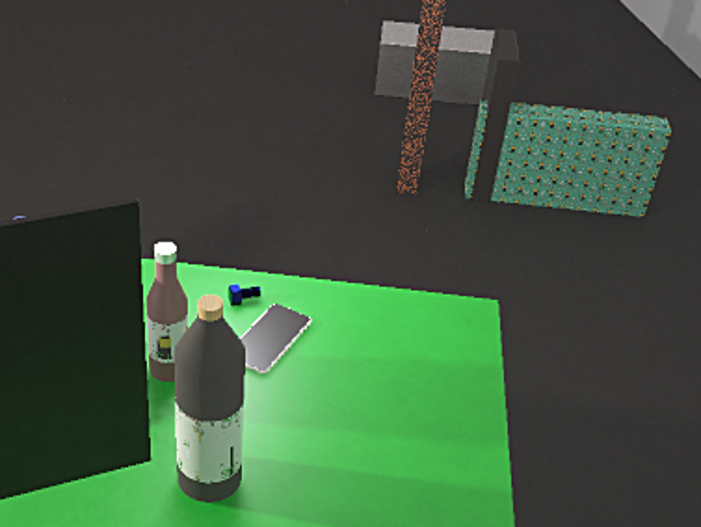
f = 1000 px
Prompt: Who's closer to the camera, the phone near (272, 337) or the bottle near (209, 405)?
Response: the bottle

Prompt: What's the depth of point (304, 494) in this frame (m)?
Response: about 1.35 m

Prompt: At what distance from the camera does point (227, 423) appear (m)?
Response: about 1.24 m

Prompt: Who is nearer to the camera, point (471, 306) or point (209, 459)?
Response: point (209, 459)

